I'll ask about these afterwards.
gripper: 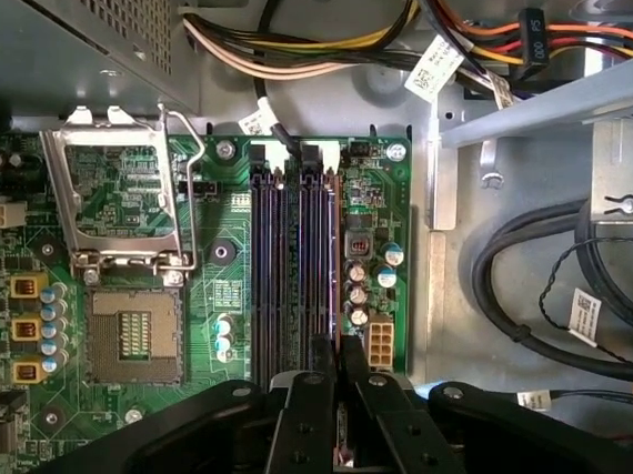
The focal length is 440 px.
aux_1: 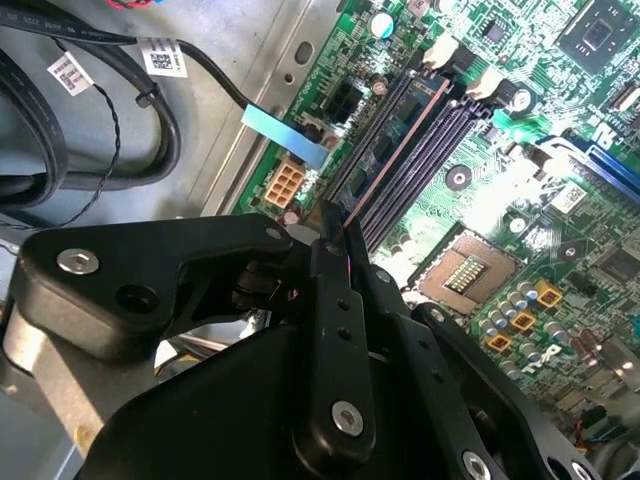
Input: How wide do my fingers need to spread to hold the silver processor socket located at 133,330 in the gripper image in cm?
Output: That'd be about 4.0 cm.
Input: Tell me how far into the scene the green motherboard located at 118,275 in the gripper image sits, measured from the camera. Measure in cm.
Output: It's about 18.7 cm away.
